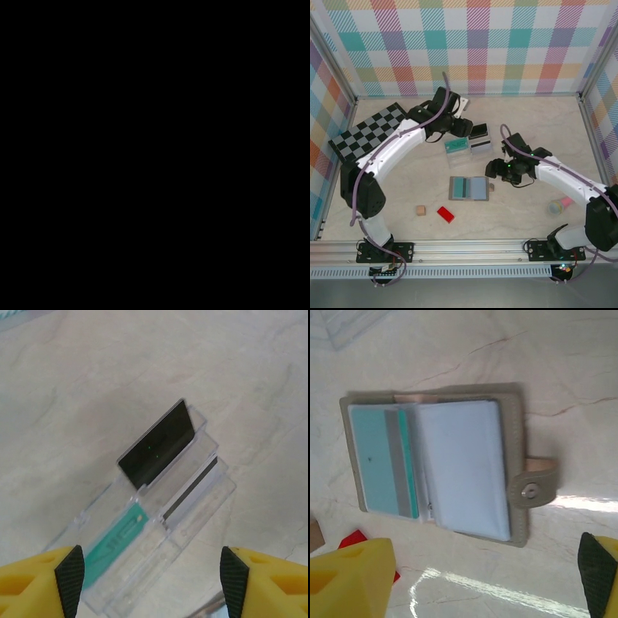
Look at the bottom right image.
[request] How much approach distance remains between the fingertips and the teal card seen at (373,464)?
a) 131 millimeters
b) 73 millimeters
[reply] a) 131 millimeters
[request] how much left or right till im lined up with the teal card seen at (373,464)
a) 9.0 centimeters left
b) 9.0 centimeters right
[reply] a) 9.0 centimeters left
